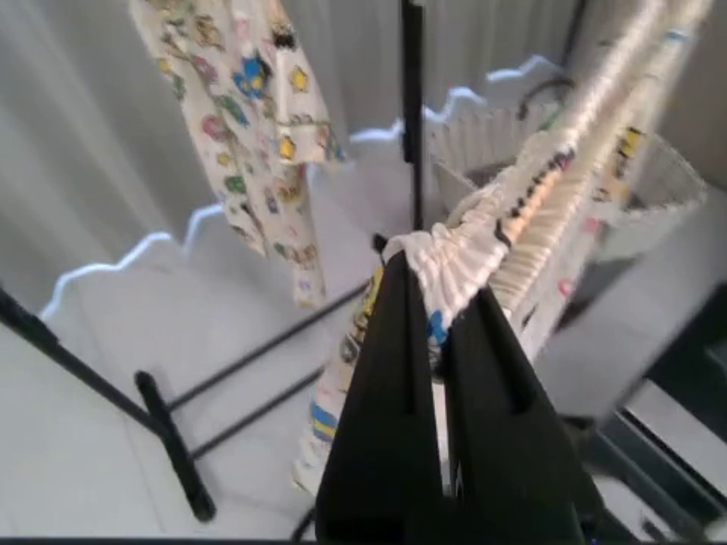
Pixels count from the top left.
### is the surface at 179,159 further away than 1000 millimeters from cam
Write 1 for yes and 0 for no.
1

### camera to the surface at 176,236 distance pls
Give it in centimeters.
Depth: 146.3 centimeters.

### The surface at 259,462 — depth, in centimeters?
Its depth is about 106.6 centimeters.

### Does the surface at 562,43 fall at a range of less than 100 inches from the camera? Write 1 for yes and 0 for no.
1

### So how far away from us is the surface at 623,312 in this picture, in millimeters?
About 1201 millimeters.

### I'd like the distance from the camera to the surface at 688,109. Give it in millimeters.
Roughly 1403 millimeters from the viewpoint.

